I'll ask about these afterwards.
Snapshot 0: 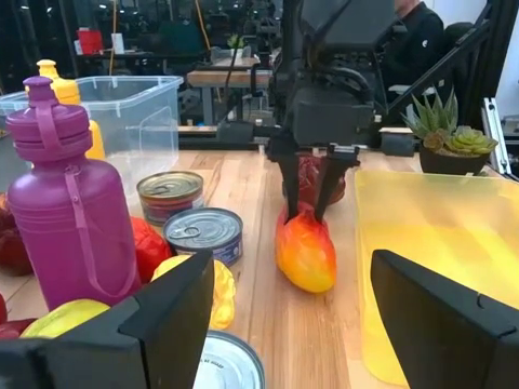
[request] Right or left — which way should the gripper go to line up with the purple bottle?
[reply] left
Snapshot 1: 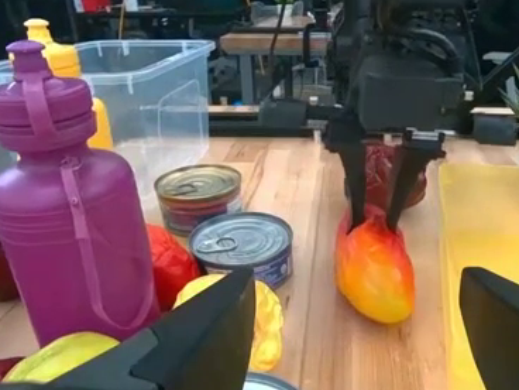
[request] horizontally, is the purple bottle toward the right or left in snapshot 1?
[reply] left
